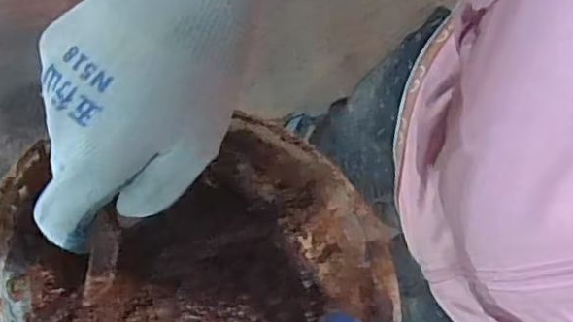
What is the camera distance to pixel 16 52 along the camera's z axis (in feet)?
1.904

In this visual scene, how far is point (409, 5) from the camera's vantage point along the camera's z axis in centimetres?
160.1

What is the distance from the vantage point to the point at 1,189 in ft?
0.891

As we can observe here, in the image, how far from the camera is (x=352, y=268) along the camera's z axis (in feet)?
1.121

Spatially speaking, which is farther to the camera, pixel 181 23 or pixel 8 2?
pixel 8 2

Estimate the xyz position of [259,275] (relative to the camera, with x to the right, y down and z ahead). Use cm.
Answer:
(-1.7, 6.9, 34.7)

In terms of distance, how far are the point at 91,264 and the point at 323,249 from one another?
14.4cm

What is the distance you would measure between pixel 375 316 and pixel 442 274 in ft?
0.499

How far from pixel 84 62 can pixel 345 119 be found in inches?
17.66

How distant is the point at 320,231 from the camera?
1.183 ft

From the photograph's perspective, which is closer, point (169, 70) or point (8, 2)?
point (169, 70)

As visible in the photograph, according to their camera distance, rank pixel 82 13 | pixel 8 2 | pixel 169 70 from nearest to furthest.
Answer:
pixel 169 70 < pixel 82 13 < pixel 8 2

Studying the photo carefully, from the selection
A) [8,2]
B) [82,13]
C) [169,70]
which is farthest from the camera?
[8,2]

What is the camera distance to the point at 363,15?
5.189 ft

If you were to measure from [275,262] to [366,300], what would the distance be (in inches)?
2.31

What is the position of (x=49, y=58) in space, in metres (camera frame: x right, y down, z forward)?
(-0.102, -0.044, 0.242)

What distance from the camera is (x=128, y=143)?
224 mm

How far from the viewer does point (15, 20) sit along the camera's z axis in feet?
1.952

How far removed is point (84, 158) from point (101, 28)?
55mm

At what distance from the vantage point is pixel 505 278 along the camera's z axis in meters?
0.274

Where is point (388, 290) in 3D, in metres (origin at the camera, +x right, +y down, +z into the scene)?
(0.052, 0.069, 0.316)

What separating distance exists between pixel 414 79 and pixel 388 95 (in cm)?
4.3
